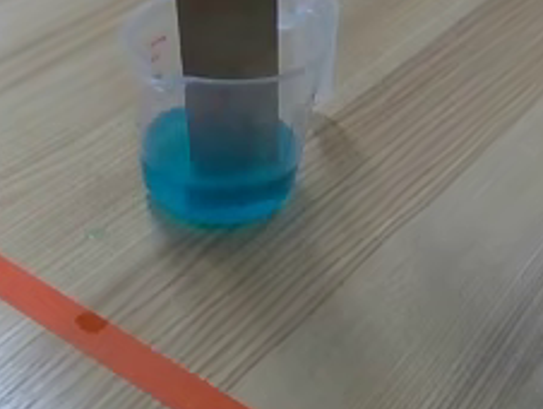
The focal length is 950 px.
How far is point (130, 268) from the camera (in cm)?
42.7
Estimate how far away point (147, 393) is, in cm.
36.9
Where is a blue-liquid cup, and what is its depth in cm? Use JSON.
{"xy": [224, 172], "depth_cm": 42.0}
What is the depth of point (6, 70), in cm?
56.5
